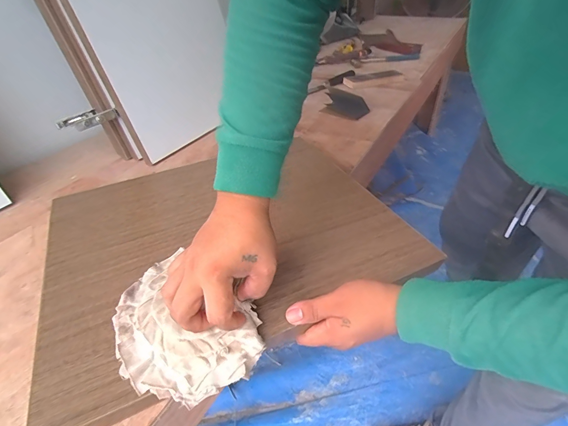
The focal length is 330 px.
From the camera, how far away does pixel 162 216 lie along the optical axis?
0.505 m

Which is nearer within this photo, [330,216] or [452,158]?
[330,216]

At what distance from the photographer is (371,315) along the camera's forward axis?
0.331m

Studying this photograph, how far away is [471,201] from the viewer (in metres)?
0.603

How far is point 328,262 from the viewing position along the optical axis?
1.381ft

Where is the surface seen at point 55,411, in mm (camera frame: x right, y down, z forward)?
(-204, 177, 293)

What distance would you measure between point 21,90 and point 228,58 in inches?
32.35

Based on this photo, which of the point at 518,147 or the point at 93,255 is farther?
the point at 93,255

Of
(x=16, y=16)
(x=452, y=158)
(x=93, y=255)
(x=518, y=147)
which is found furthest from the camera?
(x=452, y=158)

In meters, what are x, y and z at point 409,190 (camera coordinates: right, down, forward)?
(0.632, -0.114, 1.654)

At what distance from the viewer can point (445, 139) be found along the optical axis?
223.3cm

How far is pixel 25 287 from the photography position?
43.4cm

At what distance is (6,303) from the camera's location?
0.414 metres

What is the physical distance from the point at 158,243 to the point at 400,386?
2.653 feet

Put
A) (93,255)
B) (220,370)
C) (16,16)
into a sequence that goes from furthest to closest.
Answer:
(16,16), (93,255), (220,370)

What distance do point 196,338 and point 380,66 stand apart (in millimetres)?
1171

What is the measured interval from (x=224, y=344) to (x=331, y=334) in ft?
0.361

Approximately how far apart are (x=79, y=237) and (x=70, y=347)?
7.30 inches

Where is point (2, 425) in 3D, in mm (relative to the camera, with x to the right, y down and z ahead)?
(-263, 199, 307)

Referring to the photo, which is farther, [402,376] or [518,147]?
[402,376]

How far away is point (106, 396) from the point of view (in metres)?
0.302

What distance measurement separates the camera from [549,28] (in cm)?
17.3

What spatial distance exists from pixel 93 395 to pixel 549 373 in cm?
38.7
